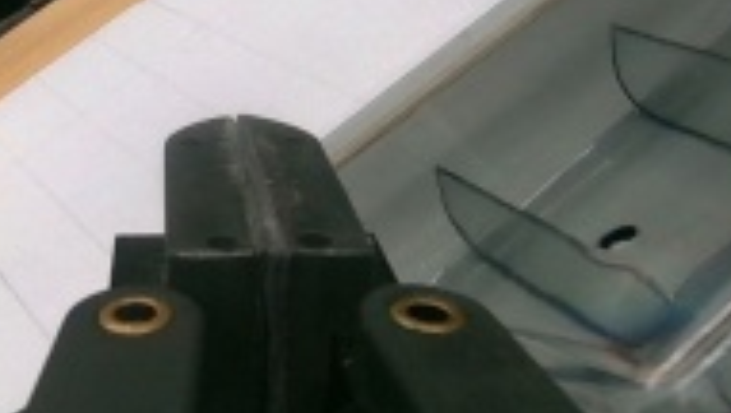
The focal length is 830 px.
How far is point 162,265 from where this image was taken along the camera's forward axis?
0.318ft

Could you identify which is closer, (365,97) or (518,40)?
(518,40)

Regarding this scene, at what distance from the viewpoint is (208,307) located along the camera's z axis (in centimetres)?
9.0

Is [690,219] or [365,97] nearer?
[690,219]

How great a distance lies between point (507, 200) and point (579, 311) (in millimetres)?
38

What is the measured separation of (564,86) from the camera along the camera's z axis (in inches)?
8.57

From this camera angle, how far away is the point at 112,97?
1.011 ft

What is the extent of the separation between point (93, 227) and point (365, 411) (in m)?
0.195

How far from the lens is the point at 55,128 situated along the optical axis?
0.303 meters

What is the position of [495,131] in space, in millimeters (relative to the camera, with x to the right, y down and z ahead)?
(29, -17, 208)

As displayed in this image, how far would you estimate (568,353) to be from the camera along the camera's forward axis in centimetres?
18.5

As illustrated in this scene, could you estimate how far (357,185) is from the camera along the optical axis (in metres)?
0.184

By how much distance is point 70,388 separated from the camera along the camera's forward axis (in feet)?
0.215

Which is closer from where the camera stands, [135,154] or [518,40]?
[518,40]

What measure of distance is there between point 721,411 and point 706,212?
5.1cm

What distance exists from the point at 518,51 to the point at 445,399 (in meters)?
0.144

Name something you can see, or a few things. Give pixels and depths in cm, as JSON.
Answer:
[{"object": "box", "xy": [721, 74], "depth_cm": 23.2}]

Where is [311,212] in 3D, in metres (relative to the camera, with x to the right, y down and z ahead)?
(-0.007, 0.001, 0.102)
